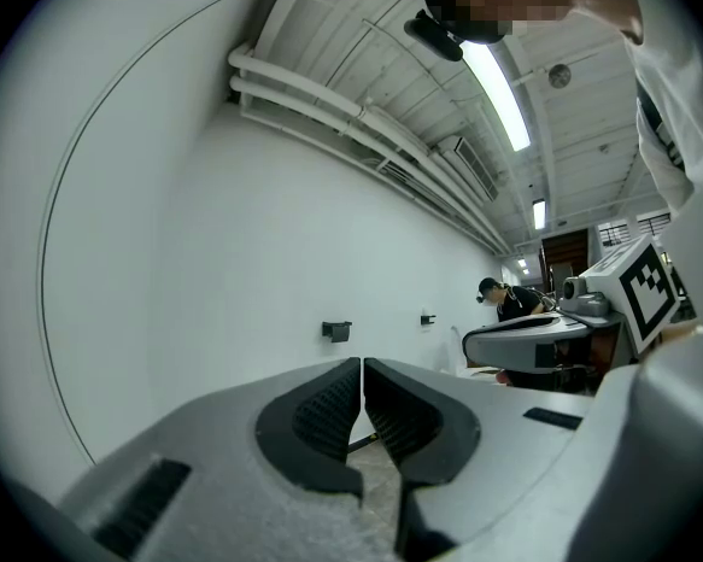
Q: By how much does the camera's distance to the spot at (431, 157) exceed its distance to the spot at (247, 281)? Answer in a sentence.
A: It's 45cm farther away.
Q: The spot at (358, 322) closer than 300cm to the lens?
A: yep
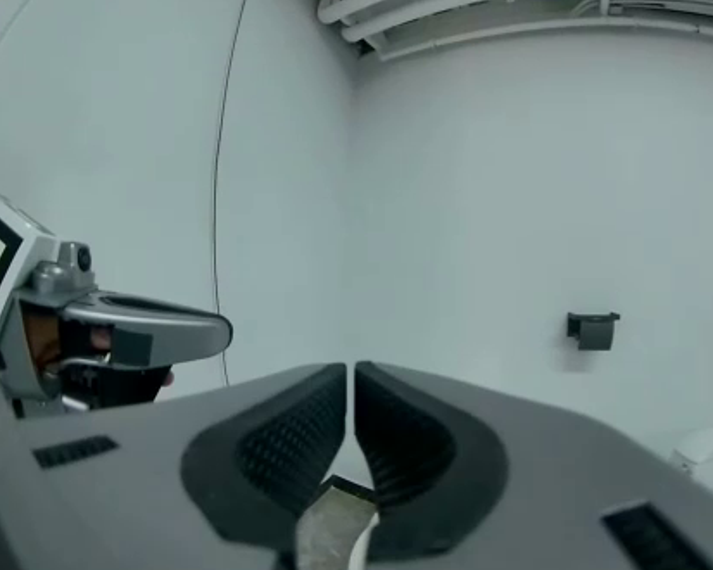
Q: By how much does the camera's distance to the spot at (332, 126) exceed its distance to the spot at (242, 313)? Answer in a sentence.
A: It's 30cm farther away.
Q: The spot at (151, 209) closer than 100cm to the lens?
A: yep
